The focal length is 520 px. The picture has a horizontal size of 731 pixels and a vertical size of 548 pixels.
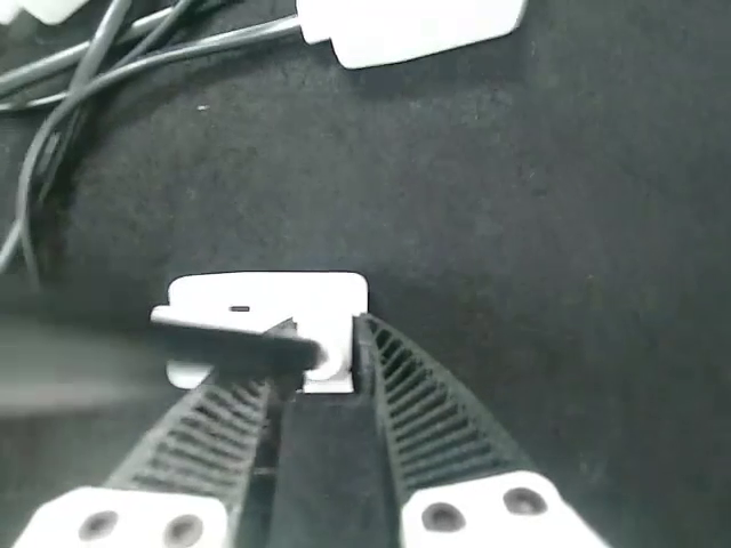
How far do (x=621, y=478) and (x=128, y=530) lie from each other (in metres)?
0.111

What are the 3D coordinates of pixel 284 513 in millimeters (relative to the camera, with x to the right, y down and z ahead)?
(-19, 63, 134)

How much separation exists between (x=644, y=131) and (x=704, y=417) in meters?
0.070

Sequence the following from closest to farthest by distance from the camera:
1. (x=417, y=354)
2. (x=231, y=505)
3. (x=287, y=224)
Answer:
1. (x=231, y=505)
2. (x=417, y=354)
3. (x=287, y=224)

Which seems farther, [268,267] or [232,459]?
[268,267]

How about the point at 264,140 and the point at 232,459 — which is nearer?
the point at 232,459

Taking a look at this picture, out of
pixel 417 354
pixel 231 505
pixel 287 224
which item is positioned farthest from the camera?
pixel 287 224

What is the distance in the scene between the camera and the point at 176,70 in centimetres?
13.4

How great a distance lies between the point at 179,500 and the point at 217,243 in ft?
0.235

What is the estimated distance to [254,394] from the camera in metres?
0.101

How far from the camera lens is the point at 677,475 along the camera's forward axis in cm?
12.6

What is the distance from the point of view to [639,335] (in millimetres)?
126

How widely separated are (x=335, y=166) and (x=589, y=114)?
0.206ft

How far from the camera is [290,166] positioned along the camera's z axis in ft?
0.433

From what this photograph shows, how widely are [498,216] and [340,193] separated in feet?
0.130

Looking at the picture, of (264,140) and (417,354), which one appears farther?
(264,140)

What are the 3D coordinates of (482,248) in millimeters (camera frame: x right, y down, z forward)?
(31, -5, 128)

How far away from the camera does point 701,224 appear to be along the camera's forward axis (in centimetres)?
12.4

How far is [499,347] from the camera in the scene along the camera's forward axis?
0.422 feet

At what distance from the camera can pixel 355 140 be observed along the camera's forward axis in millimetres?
130

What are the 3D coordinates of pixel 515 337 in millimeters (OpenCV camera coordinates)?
(39, 17, 128)

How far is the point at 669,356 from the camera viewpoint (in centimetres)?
12.5

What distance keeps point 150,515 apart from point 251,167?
8.5 centimetres
